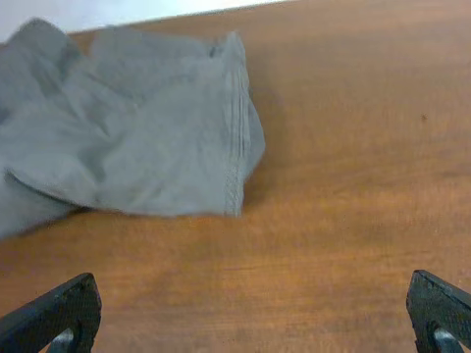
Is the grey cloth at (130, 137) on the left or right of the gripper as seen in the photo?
Left, judging by the image.

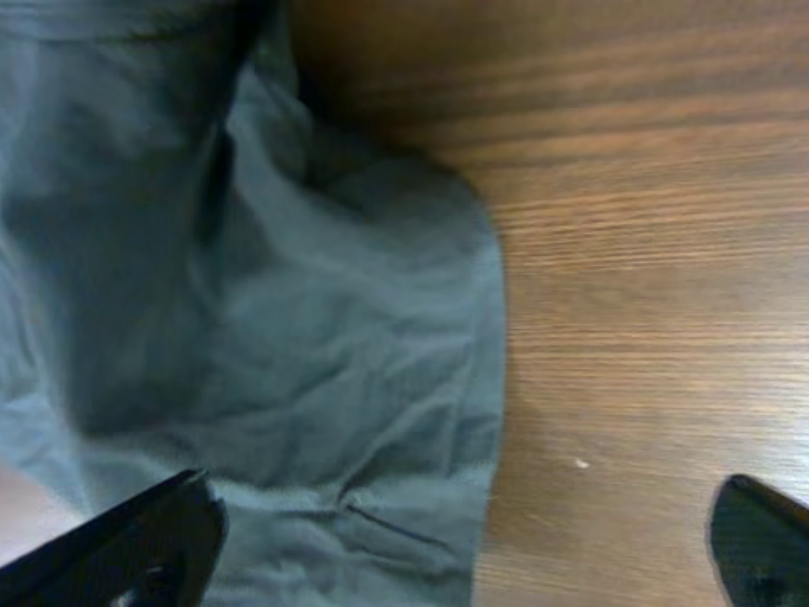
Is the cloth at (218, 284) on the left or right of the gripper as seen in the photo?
Left, judging by the image.

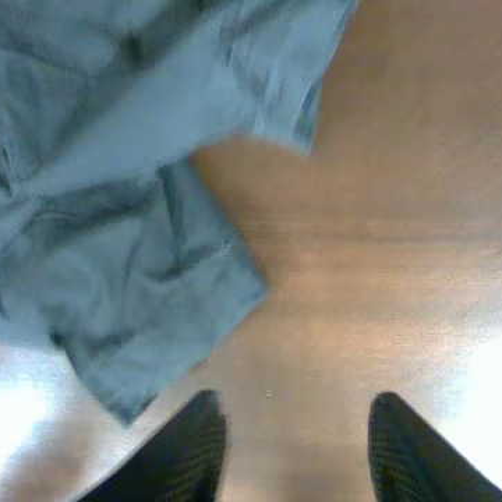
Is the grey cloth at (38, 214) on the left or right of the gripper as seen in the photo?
Left, judging by the image.

